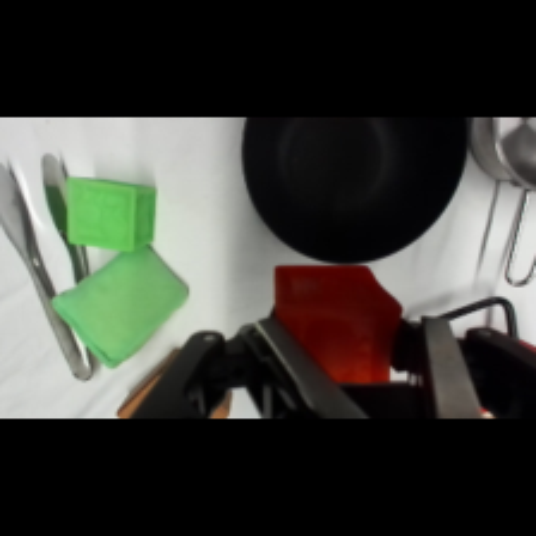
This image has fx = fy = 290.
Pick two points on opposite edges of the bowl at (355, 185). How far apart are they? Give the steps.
Real span ~ 17.2 cm
Edges: (250, 190), (453, 190)
Span in pixels = 453 - 250 = 203 px
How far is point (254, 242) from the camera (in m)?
0.31
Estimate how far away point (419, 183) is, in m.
0.27
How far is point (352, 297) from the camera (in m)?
0.13
